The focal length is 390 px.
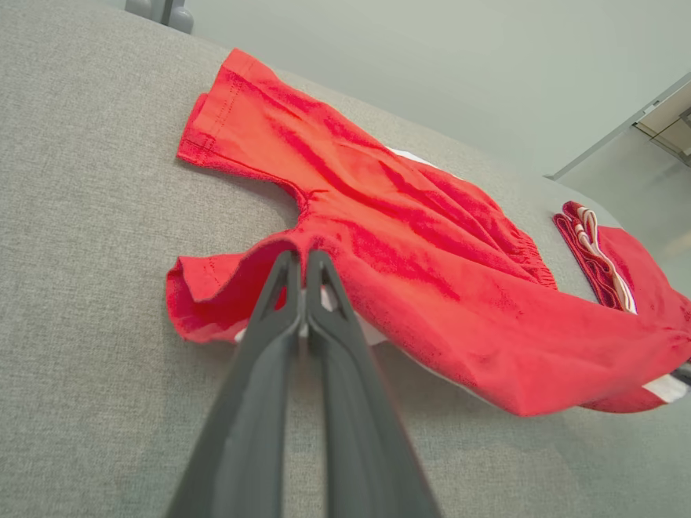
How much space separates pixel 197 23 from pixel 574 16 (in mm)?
627

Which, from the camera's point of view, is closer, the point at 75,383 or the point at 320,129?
the point at 75,383

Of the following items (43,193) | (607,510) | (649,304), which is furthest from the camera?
(649,304)

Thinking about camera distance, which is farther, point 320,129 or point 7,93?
point 320,129

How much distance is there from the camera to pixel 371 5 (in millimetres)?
596

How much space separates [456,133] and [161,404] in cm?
80.6

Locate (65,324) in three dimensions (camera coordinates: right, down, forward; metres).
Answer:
(-0.130, 0.031, 0.162)

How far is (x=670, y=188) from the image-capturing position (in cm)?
277.3

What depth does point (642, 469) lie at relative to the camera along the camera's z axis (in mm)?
355

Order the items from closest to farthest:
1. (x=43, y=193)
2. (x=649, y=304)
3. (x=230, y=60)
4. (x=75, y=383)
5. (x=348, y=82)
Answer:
(x=75, y=383)
(x=43, y=193)
(x=230, y=60)
(x=649, y=304)
(x=348, y=82)

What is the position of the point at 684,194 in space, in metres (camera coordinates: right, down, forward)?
(2.308, -0.443, 2.841)

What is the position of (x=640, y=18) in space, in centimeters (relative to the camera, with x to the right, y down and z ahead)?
(50.2, -41.1, 67.8)

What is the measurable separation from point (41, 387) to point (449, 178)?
0.320 metres

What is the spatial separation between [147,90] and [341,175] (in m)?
0.158

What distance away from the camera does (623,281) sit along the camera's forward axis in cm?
45.1

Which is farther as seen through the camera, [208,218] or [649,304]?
[649,304]

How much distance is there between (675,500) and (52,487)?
1.594 feet

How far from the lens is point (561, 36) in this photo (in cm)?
68.7

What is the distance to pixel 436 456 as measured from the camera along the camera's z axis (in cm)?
24.2

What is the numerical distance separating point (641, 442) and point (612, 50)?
683 millimetres

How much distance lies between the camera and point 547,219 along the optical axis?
1.608 feet

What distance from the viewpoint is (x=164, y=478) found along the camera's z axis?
162 millimetres

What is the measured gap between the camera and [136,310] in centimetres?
18.1
